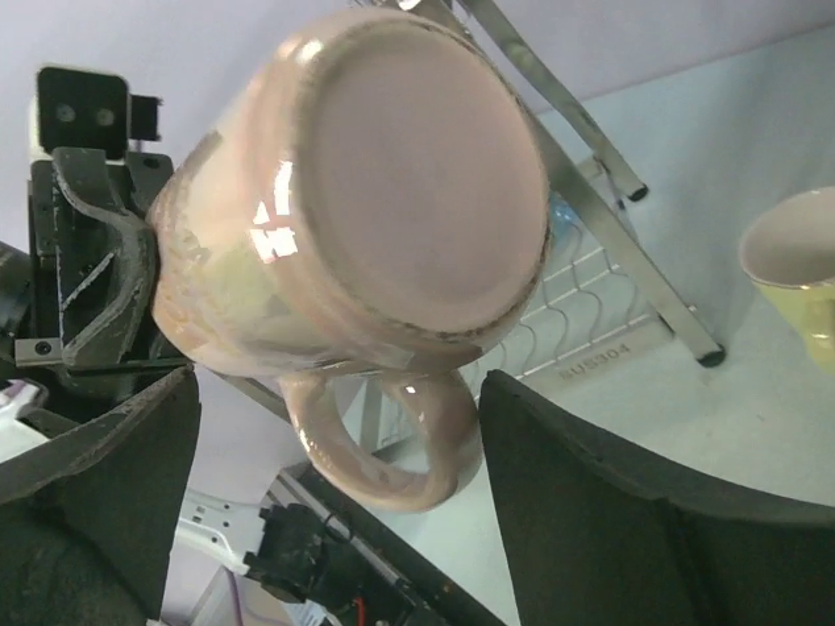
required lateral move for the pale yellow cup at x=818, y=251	right
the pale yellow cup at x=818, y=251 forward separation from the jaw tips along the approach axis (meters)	0.198
